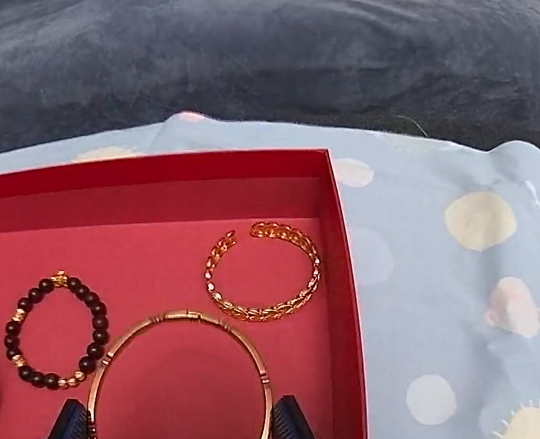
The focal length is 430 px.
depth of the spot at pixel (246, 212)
9.6 inches

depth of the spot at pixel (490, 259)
8.7 inches

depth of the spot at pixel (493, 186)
10.1 inches

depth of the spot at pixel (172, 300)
8.3 inches

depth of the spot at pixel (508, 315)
7.7 inches

